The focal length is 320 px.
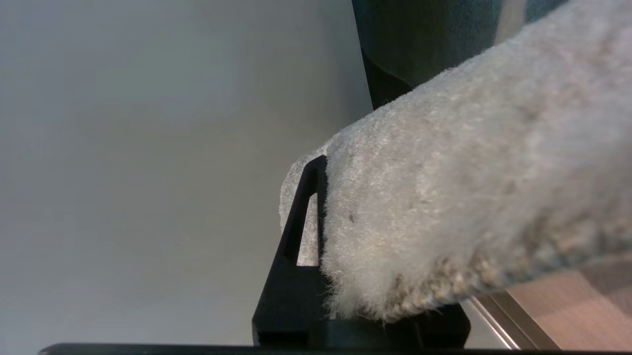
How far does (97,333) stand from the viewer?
239 mm
